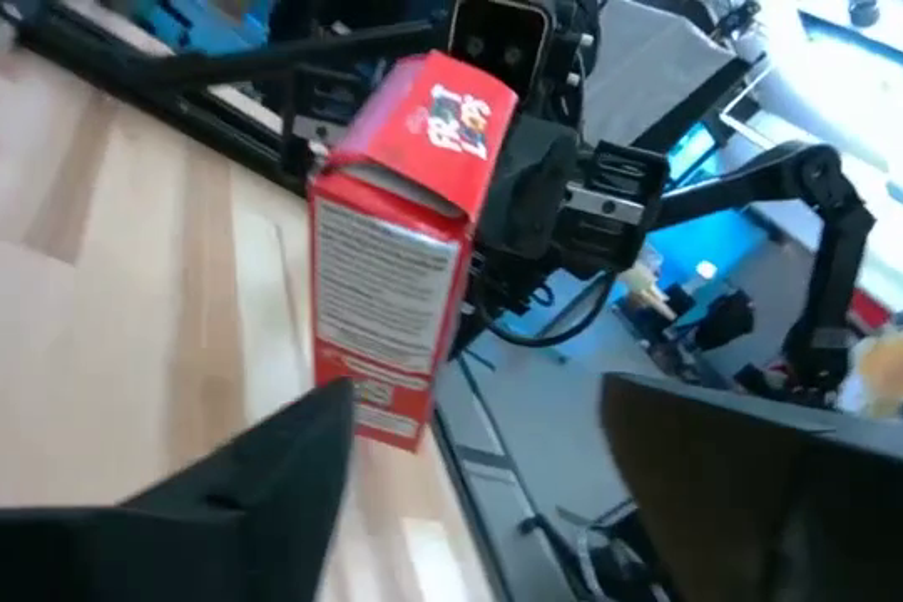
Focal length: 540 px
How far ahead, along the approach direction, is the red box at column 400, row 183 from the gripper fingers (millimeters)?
37mm
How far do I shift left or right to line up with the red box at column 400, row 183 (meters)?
left: 0.017m
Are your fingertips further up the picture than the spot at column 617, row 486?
yes
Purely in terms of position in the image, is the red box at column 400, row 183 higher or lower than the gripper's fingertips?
higher
